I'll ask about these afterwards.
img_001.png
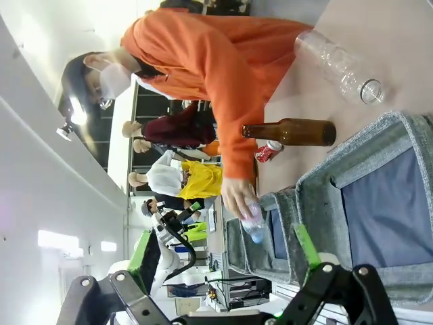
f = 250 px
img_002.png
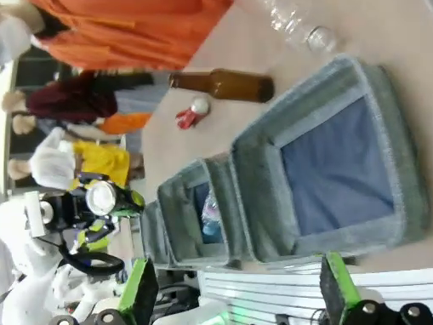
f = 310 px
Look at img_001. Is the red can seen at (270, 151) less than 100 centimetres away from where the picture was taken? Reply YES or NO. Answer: YES
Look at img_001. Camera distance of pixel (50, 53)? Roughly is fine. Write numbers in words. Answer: Two hundred eighty centimetres
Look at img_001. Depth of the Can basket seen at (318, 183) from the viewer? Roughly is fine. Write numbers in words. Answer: Forty-six centimetres
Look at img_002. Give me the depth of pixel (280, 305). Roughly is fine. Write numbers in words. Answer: Seventy-seven centimetres
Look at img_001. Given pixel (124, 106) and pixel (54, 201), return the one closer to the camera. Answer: Pixel (54, 201)
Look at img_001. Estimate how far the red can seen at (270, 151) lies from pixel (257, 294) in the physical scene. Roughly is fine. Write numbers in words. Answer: Two hundred seventeen centimetres
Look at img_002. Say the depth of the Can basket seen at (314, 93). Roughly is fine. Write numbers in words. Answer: Forty centimetres
